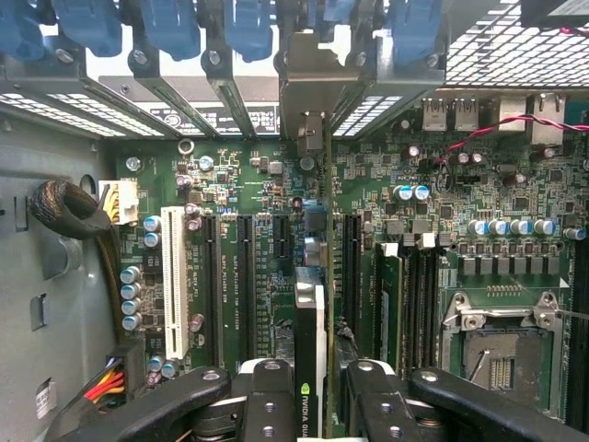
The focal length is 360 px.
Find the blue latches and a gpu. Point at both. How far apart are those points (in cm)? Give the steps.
Blue latches: pixel (175, 28), depth ≈ 8.7 cm
Gpu: pixel (310, 312), depth ≈ 13.7 cm
Gap across the image ≈ 8.8 cm
Depth gap = 13.7 - 8.7 = 5.0 cm
Straight-line distance = sqrt(gap across the image^2 + depth gap^2) = sqrt(8.8^2 + 5.0^2) = 10.1 cm
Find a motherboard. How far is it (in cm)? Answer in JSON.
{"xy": [266, 185], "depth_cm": 21.1}
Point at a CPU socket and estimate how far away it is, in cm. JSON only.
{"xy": [502, 355], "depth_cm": 22.2}
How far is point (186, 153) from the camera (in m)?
0.207
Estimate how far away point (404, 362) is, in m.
0.219
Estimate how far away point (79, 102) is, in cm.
12.3
